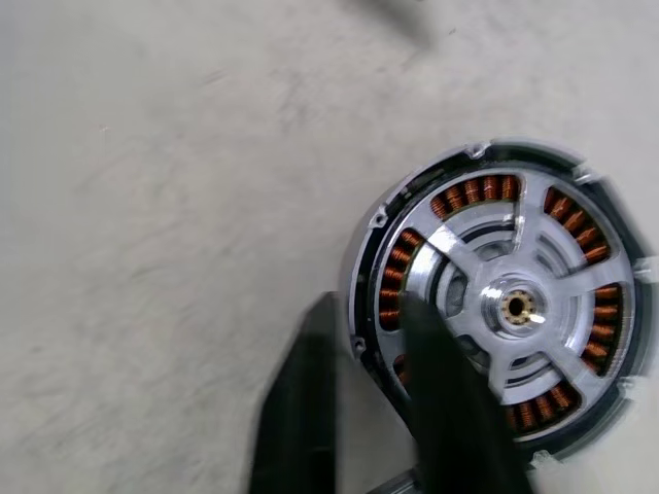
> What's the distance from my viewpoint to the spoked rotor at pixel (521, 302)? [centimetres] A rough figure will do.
10 centimeters
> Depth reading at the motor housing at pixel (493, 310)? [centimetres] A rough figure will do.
10 centimeters
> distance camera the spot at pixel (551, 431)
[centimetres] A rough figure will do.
10 centimeters
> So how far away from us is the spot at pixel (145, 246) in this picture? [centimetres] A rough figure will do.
13 centimeters
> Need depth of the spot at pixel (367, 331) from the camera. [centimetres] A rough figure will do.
10 centimeters
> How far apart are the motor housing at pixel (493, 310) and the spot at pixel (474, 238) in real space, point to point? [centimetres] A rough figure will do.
2 centimeters
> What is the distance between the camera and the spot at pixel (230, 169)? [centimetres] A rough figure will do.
14 centimeters
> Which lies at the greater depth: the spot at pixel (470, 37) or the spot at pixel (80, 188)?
the spot at pixel (470, 37)
